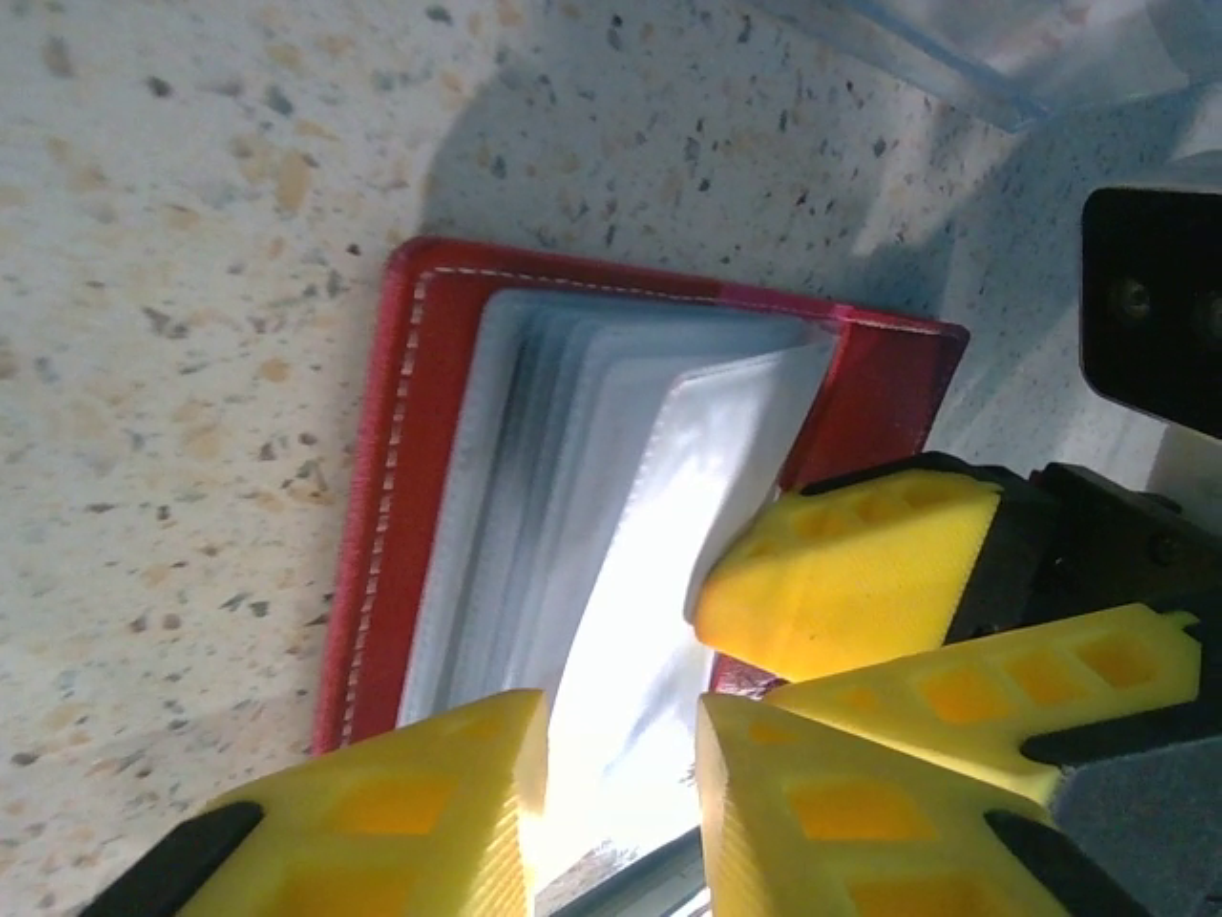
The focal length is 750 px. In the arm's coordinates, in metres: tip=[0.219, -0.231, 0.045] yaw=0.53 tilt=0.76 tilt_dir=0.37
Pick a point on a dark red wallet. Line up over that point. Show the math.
Dark red wallet: pixel (892, 363)
Going straight down, the gripper lands at: (510, 628)
Gap right in the image ~ 0.111 m
Gap up in the image ~ 0.003 m
Image right, in the arm's axes = (cos(yaw), sin(yaw)) = (cos(0.53), sin(0.53)) = (0.863, 0.506)
Image up, in the arm's axes = (-sin(yaw), cos(yaw)) = (-0.506, 0.863)
Move = gap right * image right + gap up * image up = 0.111 * (0.863, 0.506) + 0.003 * (-0.506, 0.863) = (0.094, 0.059) m
New position = tip + move = (0.219, -0.231) + (0.094, 0.059) = (0.313, -0.172) m
Distance to move = sqrt(0.094**2 + 0.059**2) = 0.111 m
Lined up already (within 0.02 m)? 0.111 >= 0.02, so no
